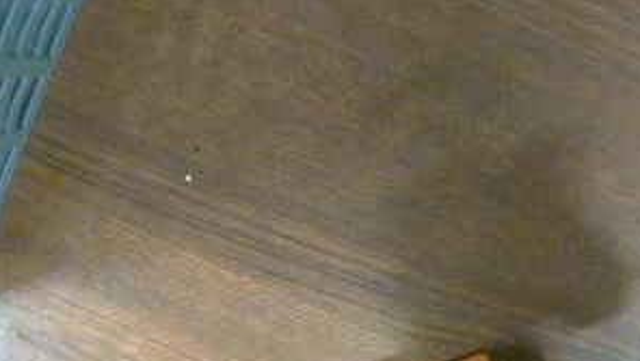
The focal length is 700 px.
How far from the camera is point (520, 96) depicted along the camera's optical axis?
363mm

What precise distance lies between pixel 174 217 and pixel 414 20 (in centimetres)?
16.1

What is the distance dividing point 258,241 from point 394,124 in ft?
0.308

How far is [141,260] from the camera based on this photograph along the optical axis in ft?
1.229

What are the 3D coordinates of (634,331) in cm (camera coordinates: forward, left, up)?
(37.3, -16.2, -7.8)

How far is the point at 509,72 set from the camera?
1.186 feet

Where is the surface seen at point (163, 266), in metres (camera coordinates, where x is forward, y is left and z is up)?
(0.375, 0.085, -0.047)

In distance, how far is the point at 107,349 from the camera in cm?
38.0

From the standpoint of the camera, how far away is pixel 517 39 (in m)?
0.360

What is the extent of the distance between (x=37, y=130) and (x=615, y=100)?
0.984 ft

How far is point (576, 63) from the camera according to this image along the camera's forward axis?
1.183 ft

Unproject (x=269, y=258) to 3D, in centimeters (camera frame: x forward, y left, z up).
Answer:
(37.3, 2.8, -4.1)

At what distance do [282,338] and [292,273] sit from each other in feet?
0.119

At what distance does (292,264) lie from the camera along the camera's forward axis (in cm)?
37.3

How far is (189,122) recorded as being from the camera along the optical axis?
367 millimetres

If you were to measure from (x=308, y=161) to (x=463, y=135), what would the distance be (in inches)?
3.18

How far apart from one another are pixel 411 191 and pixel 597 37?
12.0cm

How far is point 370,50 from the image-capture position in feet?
1.186
